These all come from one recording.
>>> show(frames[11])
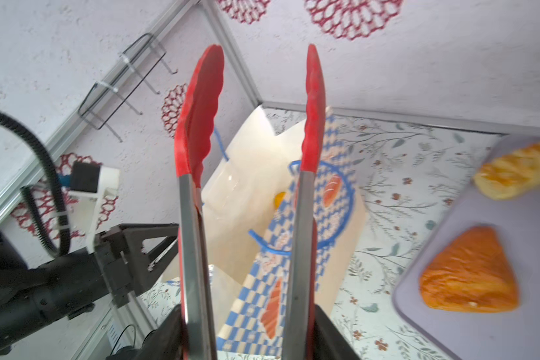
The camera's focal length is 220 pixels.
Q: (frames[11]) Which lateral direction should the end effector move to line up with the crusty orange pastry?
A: Right
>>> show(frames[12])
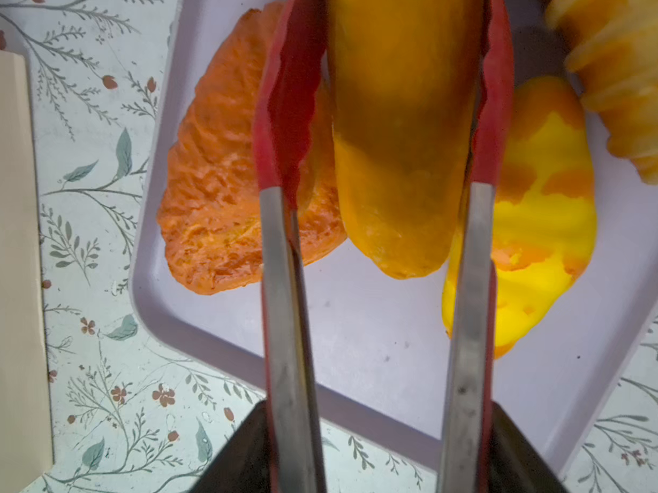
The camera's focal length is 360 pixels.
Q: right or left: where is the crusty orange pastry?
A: Left
